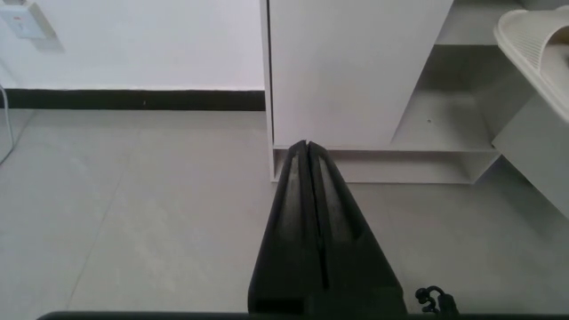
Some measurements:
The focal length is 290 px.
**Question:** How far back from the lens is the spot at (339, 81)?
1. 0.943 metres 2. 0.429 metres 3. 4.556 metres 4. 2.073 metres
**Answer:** 2.

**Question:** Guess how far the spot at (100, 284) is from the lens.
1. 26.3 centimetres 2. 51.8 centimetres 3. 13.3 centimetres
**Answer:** 2.

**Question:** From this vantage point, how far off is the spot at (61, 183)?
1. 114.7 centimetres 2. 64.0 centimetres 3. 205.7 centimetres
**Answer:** 2.

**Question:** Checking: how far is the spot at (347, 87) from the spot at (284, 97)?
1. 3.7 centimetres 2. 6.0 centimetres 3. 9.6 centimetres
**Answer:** 3.

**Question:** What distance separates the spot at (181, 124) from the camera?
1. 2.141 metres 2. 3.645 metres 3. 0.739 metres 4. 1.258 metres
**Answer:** 3.

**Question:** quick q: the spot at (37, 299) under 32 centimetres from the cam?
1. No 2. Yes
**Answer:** 1.

